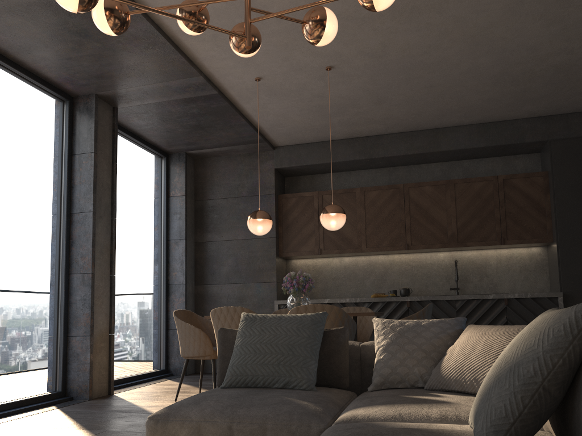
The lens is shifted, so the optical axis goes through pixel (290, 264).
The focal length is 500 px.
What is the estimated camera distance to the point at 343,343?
2.77m

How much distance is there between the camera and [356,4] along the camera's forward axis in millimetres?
3743

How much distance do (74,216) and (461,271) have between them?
465cm

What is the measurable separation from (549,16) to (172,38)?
3020 mm

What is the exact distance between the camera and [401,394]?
232 centimetres

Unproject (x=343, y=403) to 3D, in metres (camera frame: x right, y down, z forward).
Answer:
(0.25, 0.68, 2.43)

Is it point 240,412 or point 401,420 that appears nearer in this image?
point 401,420

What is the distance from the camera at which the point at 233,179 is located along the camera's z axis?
6.98m

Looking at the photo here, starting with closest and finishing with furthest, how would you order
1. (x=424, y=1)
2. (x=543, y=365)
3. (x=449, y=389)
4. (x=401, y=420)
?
(x=543, y=365)
(x=401, y=420)
(x=449, y=389)
(x=424, y=1)

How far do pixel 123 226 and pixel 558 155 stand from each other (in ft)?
16.9

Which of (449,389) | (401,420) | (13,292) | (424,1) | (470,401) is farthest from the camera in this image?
(13,292)

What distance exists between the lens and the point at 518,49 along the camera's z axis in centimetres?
444

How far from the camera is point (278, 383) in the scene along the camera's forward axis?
2.58 m

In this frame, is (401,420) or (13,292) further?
(13,292)

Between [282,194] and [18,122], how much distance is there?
11.1 ft

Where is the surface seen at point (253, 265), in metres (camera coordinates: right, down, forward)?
(-0.50, 0.02, 6.78)

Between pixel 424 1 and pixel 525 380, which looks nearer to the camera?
pixel 525 380

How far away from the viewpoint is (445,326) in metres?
2.68

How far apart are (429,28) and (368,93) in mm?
1234

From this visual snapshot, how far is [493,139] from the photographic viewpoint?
6090 mm

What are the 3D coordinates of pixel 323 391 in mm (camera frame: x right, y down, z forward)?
(166, 648, 2549)

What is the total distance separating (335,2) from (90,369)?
3827 mm

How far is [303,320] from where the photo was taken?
2.78 meters
